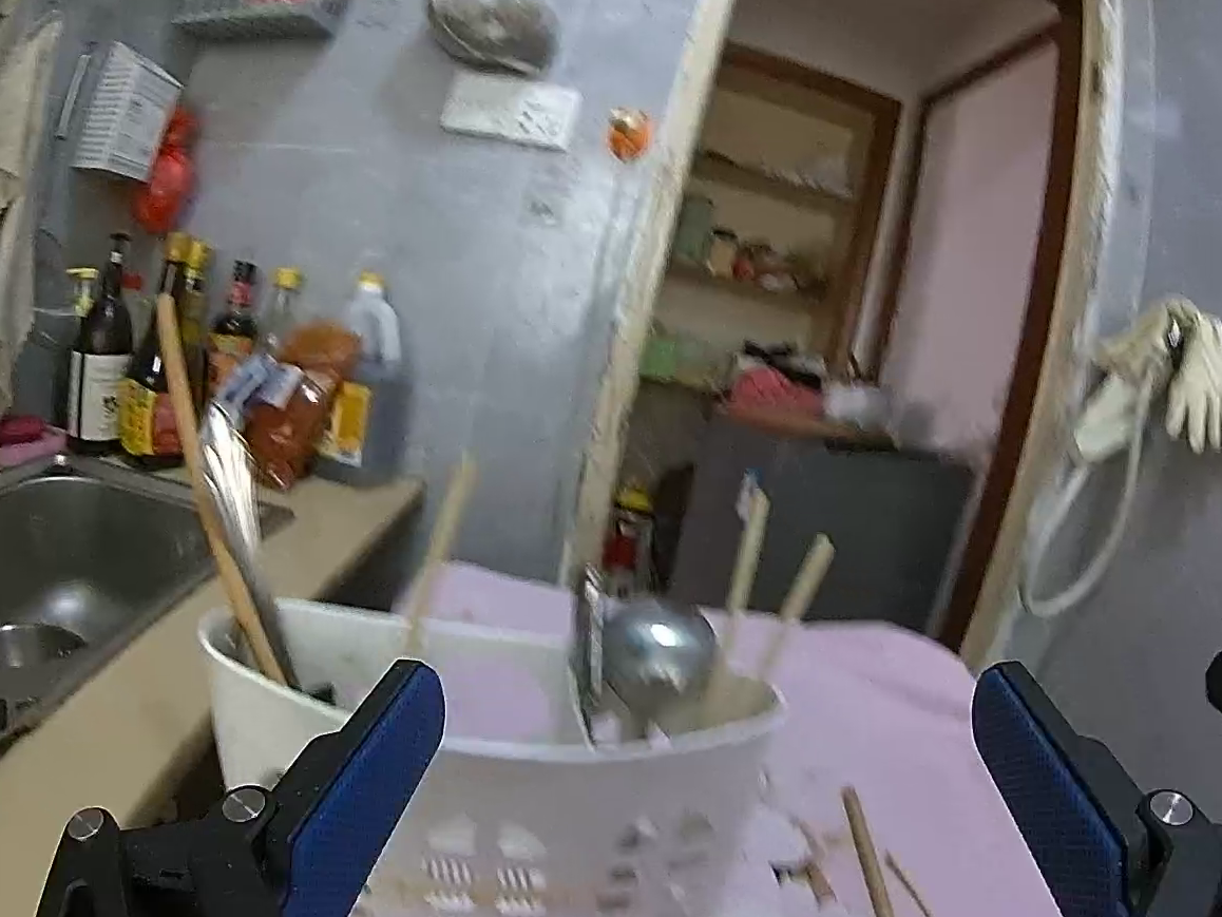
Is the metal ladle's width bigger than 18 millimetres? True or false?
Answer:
true
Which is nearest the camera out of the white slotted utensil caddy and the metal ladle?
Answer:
the white slotted utensil caddy
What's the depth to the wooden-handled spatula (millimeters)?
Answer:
around 166 millimetres
